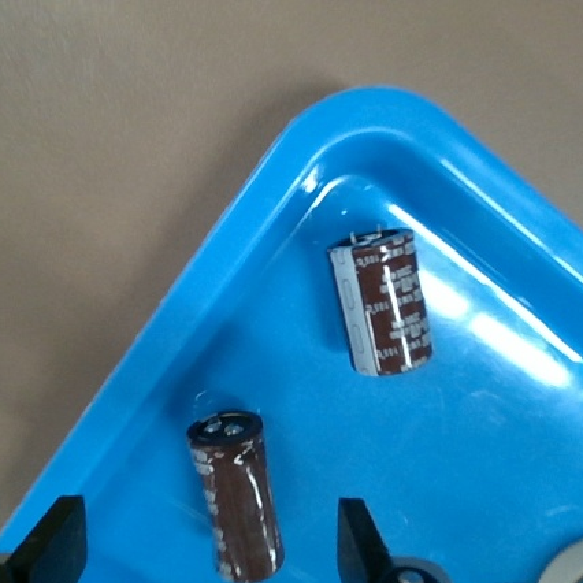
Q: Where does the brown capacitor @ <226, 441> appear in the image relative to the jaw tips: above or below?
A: Above.
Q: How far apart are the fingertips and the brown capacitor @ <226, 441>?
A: 36 mm.
